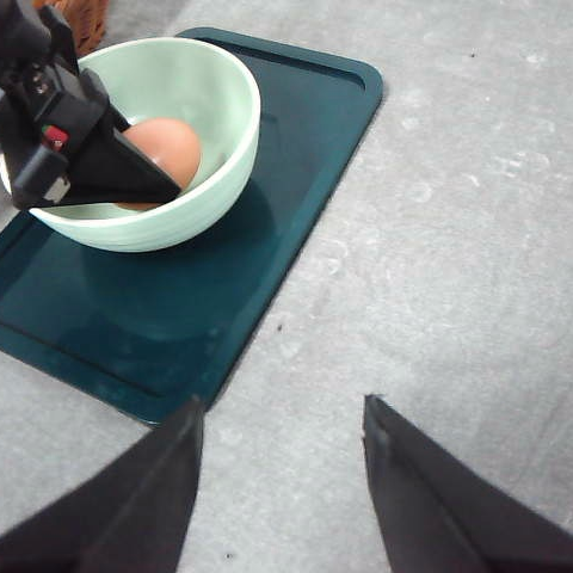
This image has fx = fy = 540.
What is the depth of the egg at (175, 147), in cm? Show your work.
Physical size ≈ 3.7 cm
Edge pixels: (145, 120), (198, 168)
Size in pixels = √((198 - 145)² + (168 - 120)²) = 72 px
Depth = focal length · physical size / size in pixels = 540 · 3.7 / 72 = 27.8 cm
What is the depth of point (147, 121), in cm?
29.3
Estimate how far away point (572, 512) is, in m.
0.224
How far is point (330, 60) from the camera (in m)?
0.368
